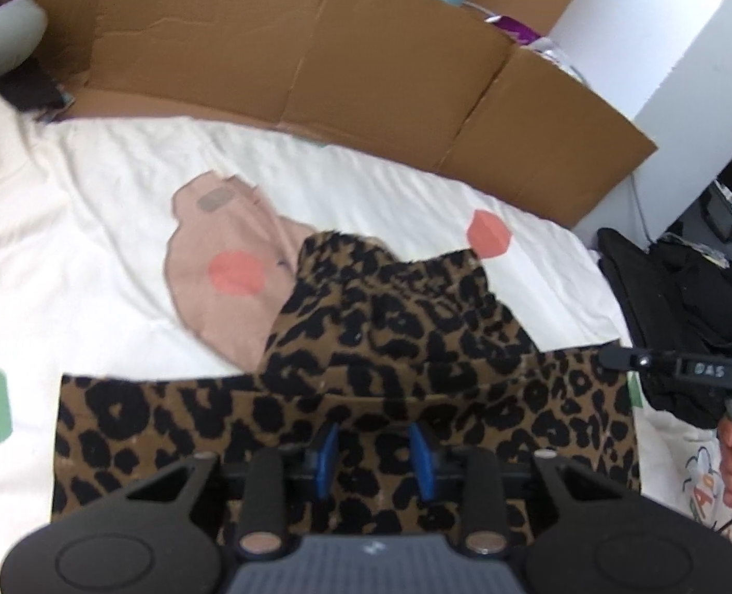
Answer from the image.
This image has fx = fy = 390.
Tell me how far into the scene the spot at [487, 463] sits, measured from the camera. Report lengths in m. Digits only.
0.085
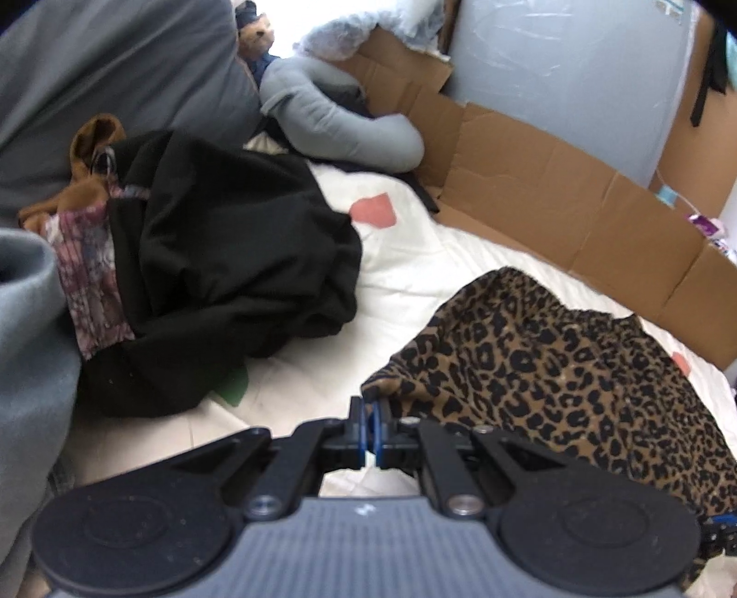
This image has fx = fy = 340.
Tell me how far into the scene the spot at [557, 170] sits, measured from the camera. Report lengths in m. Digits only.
0.467
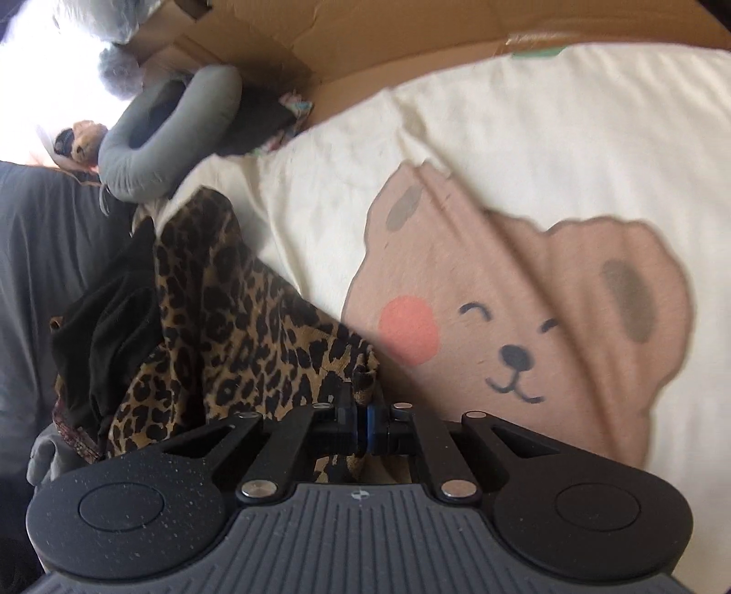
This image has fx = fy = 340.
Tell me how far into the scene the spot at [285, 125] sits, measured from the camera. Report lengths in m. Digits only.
0.383
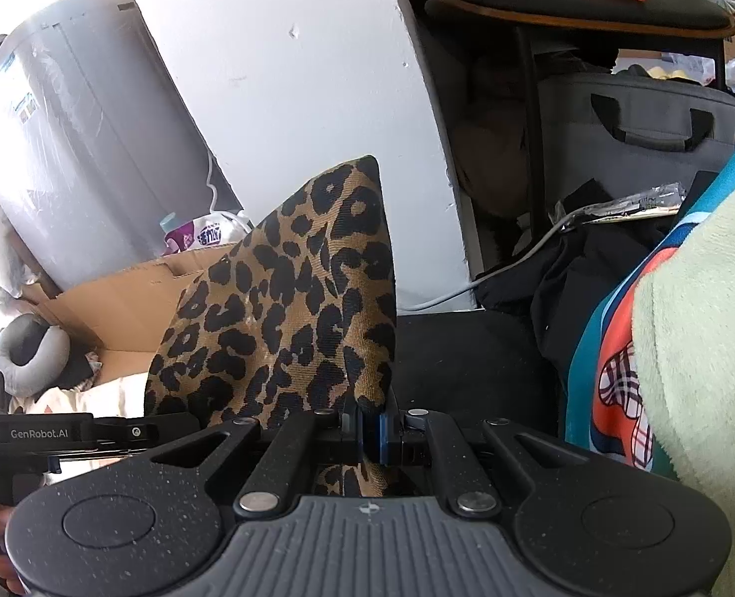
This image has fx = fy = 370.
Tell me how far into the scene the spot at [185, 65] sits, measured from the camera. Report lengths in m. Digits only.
0.283
